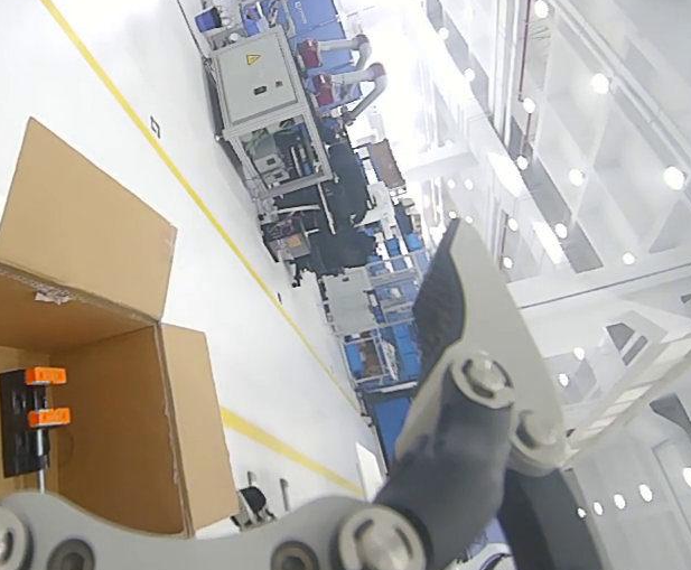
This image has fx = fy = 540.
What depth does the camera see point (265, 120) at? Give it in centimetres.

467.2 centimetres

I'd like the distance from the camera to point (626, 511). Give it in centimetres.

882.6 centimetres

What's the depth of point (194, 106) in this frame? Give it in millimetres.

4222 millimetres

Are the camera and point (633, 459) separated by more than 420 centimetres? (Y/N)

Y

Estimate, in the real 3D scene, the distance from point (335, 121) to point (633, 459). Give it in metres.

6.354 metres

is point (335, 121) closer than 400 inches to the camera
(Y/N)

Y

